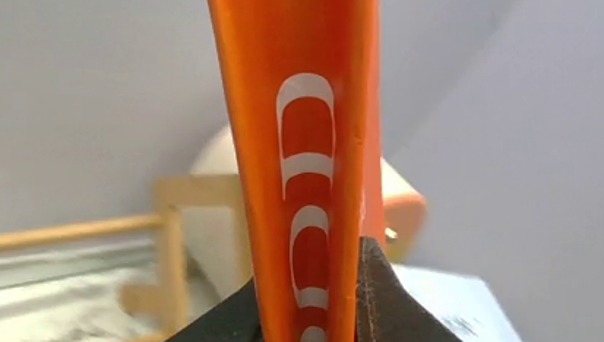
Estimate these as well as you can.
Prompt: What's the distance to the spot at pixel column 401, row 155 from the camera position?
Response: Roughly 43 inches from the viewpoint.

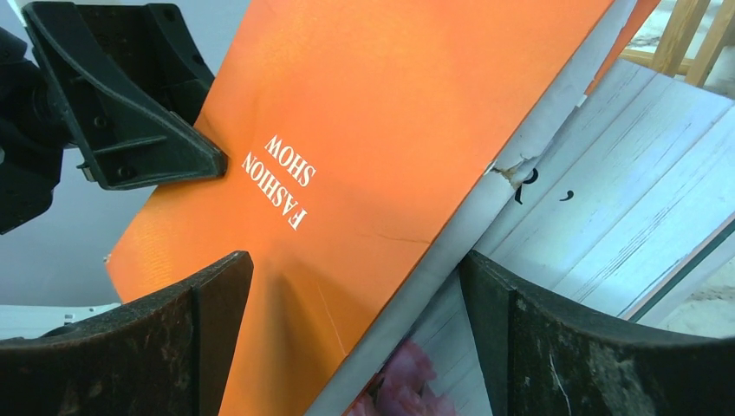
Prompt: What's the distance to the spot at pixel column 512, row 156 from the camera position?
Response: Roughly 5 inches from the viewpoint.

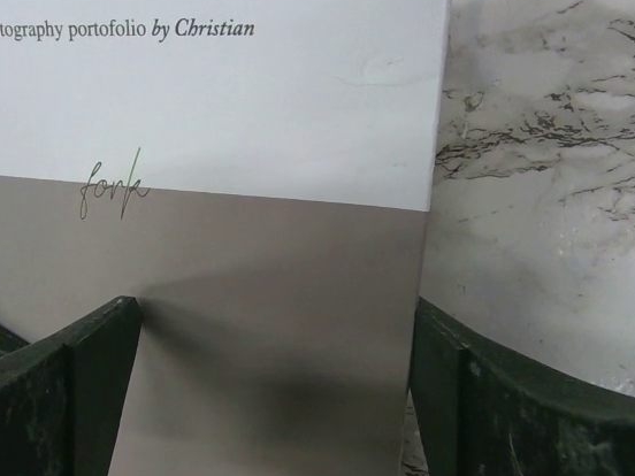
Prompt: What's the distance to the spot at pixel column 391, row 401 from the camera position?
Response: Roughly 5 inches from the viewpoint.

